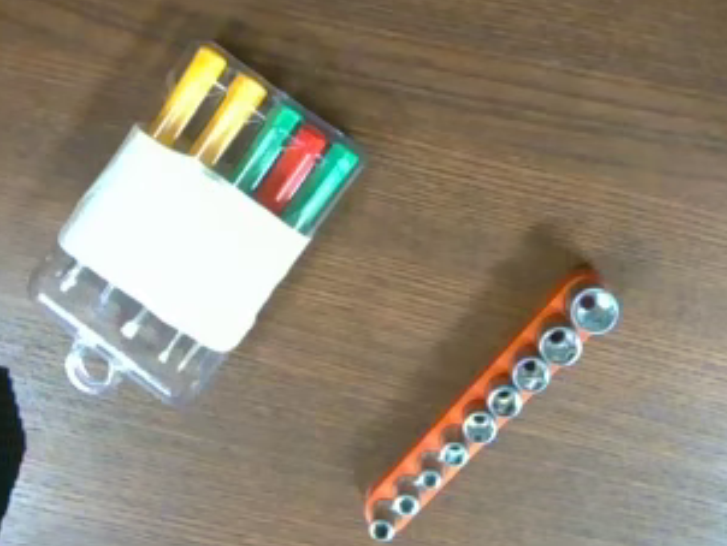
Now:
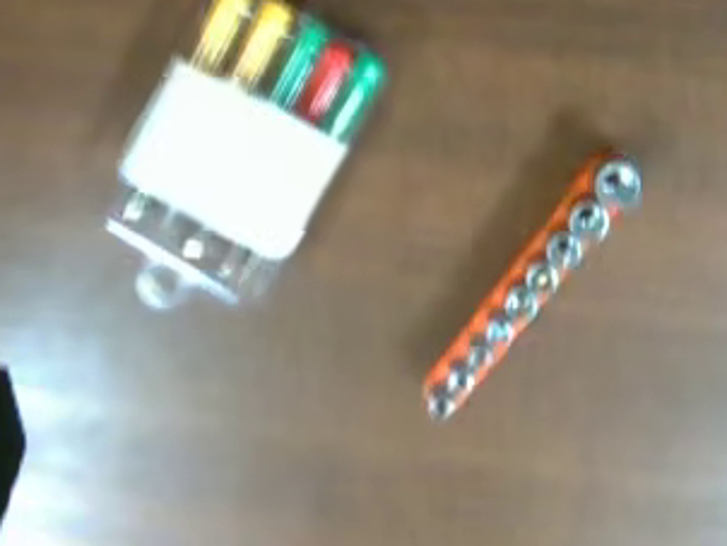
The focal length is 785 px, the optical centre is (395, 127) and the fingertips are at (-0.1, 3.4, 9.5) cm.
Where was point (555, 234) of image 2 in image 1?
[522, 354]
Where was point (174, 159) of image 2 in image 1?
[121, 232]
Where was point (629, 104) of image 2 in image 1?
[610, 220]
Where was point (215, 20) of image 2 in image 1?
[184, 89]
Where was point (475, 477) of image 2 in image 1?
out of view
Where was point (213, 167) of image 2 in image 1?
[163, 243]
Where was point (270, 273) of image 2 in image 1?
[212, 363]
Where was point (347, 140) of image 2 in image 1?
[311, 231]
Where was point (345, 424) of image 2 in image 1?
[275, 533]
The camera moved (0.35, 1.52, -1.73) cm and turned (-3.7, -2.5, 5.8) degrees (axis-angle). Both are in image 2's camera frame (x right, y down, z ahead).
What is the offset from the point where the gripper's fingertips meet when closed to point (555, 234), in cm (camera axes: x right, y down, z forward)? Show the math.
Same point in image 1: (522, 354)
Lens distortion: small
With the camera's turn undone = (522, 354) rotated by (3.7, 2.5, -5.8) degrees = (575, 286)
Disparity in y = 286 − 234 = 52 px
Pixels from centre = 286 − 127 = 159 px
Depth = (focal length × move down − pixels from centre × move ahead) / disparity = (785 × 1.52 − 159 × (-1.73)) / 52 = (1193.2 − (-275.07)) / 52 = 1468.27 / 52 = 28.2 cm
Right of the camera = (x − centre x) × depth / focal length = (555 − 395) × 28.2 / 785 = 5.7 cm
Down from the camera = (y − centre y) × depth / focal length = (234 − 127) × 28.2 / 785 = 3.8 cm
Offset = (right, down, depth) − fingertips = (5.7, 3.8, 28.2) − (-0.1, 3.4, 9.5) = (5.8, 0.4, 18.7) cm
Between the fingers? no
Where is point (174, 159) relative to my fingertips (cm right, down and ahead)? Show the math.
Same point in image 1: (121, 232)
Lens distortion: small
With the camera's turn undone = (121, 232) rotated by (3.7, 2.5, -5.8) degrees = (170, 205)
Disparity in y = 205 − 159 = 46 px
Pixels from centre = 205 − 127 = 78 px
Depth = (focal length × move down − pixels from centre × move ahead) / disparity = (785 × 1.52 − 78 × (-1.73)) / 46 = (1193.2 − (-134.94)) / 46 = 1328.14 / 46 = 28.9 cm
Right of the camera = (x − centre x) × depth / focal length = (174 − 395) × 28.9 / 785 = -8.1 cm
Down from the camera = (y − centre y) × depth / focal length = (159 − 127) × 28.9 / 785 = 1.2 cm
Offset = (right, down, depth) − fingertips = (-8.1, 1.2, 28.9) − (-0.1, 3.4, 9.5) = (-8.0, -2.2, 19.4) cm
Between the fingers? no
